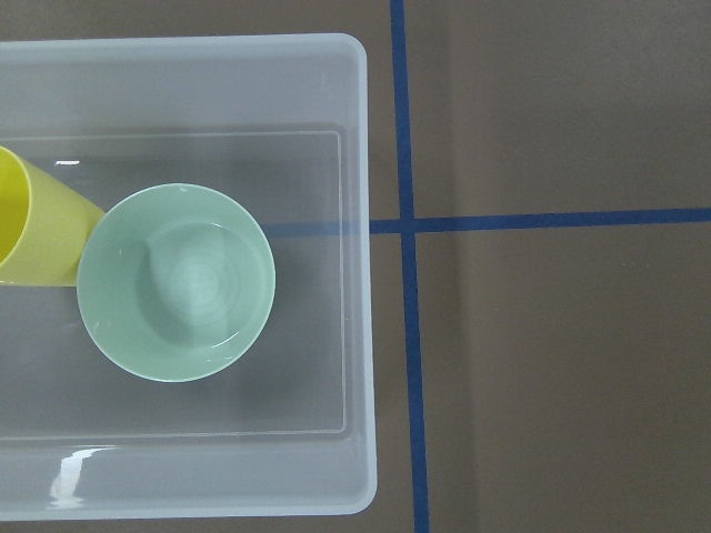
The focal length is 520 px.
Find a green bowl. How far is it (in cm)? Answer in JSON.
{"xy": [176, 283], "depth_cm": 35.7}
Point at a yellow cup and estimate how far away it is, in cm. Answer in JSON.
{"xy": [33, 228], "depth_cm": 26.4}
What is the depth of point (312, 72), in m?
0.300
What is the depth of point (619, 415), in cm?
35.0
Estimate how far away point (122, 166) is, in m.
0.366
